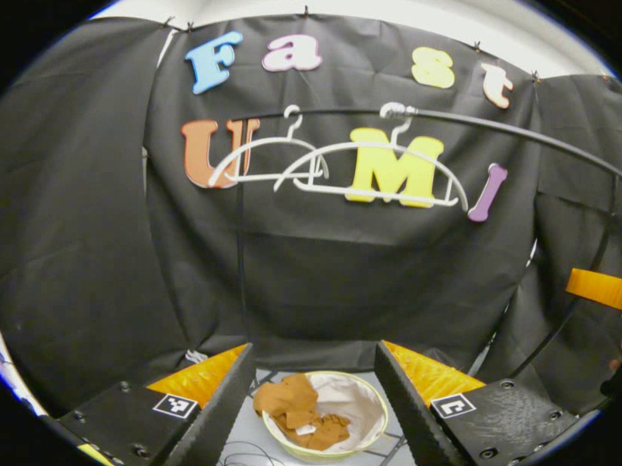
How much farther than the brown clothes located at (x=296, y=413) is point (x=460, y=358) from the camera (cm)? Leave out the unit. 40.8
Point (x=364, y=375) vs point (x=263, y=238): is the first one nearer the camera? no
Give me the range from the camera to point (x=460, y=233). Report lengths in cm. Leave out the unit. 83.8
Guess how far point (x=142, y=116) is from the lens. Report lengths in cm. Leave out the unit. 65.9
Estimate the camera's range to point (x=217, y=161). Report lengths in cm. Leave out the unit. 79.5
